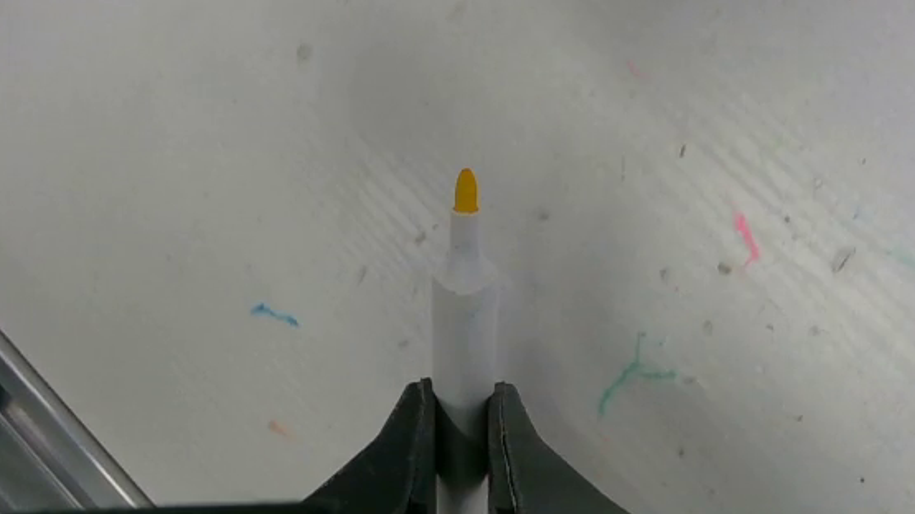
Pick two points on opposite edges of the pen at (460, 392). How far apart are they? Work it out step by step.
Physical size ≈ 1.2 cm
Edges: (434, 392), (492, 392)
Apparent size = 492 - 434 = 58 px
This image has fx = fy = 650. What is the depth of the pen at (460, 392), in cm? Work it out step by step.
Distance from the camera = focal length × physical size / apparent size = 650 × 1.2 / 58 = 13.4 cm
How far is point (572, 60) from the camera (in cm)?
17.4
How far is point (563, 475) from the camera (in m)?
0.094
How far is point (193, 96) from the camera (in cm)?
19.9
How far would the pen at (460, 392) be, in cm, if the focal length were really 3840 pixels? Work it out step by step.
Distance from the camera = focal length × physical size / apparent size = 3840 × 1.2 / 58 = 79.4 cm
